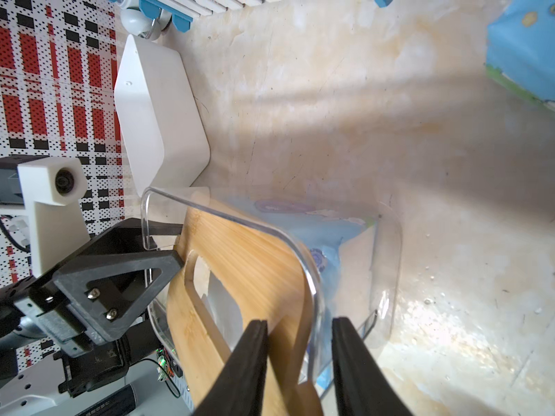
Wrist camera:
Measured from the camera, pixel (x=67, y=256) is 22.3 centimetres away.
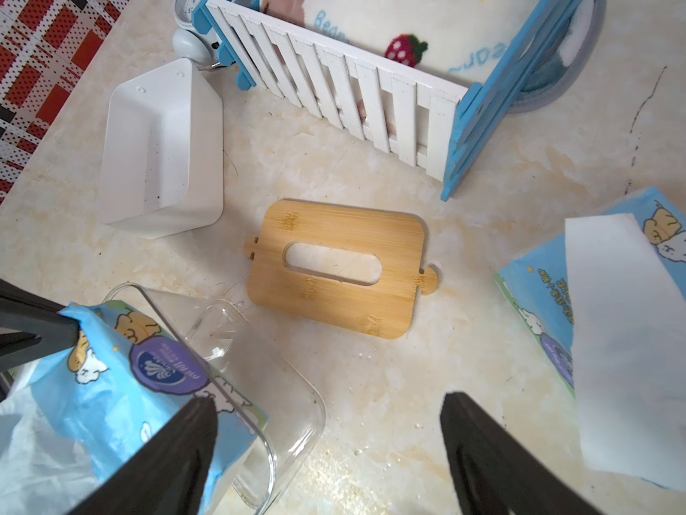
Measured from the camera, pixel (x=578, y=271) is 17.1 centimetres away.
